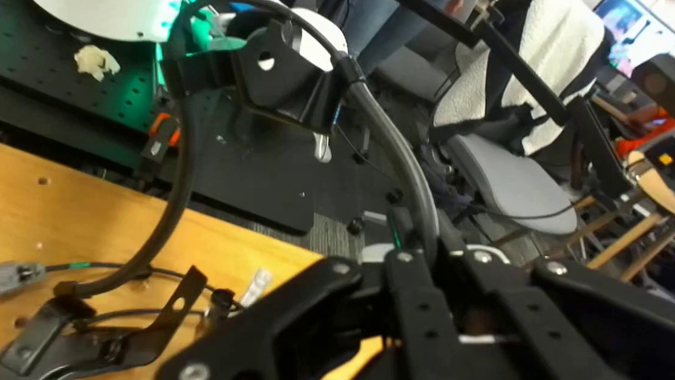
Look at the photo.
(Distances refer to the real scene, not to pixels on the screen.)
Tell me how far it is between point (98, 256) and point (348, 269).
About 0.321 m

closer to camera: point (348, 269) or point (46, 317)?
Point (348, 269)

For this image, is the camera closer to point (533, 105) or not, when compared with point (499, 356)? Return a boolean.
False

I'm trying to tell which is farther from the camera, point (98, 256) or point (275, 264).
Point (275, 264)

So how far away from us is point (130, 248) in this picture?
About 0.387 m

